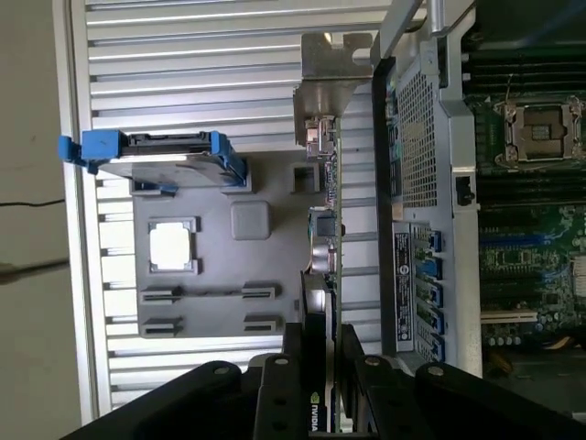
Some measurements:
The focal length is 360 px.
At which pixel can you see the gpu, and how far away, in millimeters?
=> 322,215, 170 mm
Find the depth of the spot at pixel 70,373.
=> 1236 mm.
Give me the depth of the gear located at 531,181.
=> I don't see any gear in this image.
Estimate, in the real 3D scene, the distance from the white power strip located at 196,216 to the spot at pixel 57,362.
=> I can't spot any white power strip.
